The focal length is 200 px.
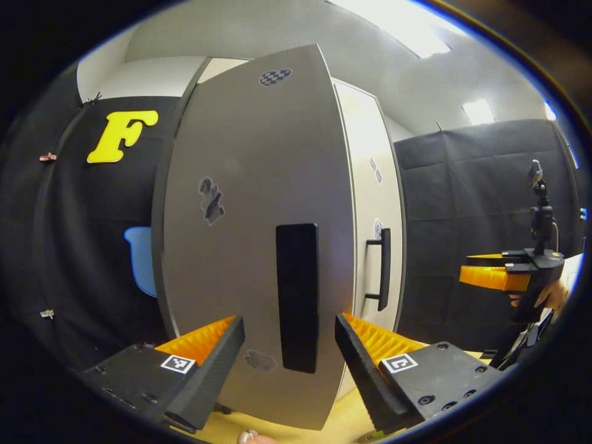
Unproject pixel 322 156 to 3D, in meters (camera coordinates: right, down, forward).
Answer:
(0.022, -0.062, 0.154)

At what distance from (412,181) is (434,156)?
0.843 feet

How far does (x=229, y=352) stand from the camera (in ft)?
0.31

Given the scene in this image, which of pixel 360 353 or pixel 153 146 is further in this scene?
pixel 153 146

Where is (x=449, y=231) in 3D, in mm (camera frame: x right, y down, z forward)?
(902, 59, 899)

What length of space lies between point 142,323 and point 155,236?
0.62 m

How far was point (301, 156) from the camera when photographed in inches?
6.35

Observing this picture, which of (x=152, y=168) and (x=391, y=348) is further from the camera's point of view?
(x=152, y=168)

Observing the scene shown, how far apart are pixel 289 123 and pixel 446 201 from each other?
1181 mm

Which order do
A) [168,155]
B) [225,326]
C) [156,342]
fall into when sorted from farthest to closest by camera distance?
[156,342] → [168,155] → [225,326]

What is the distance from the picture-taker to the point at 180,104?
0.26 m

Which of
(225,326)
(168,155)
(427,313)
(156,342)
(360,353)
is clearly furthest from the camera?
(427,313)

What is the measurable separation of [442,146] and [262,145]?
1318 millimetres

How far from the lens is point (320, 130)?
0.15 meters

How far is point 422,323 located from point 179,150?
1.49 m

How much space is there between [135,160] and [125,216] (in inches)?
9.64

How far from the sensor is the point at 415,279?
1.04m

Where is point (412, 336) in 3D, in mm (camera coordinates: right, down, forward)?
(802, 870, 948)

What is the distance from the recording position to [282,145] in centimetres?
16.9

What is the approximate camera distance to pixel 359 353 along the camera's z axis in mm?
81

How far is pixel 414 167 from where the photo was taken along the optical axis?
110.8 cm

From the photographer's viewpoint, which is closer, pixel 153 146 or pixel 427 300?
pixel 153 146

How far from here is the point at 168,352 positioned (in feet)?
0.22
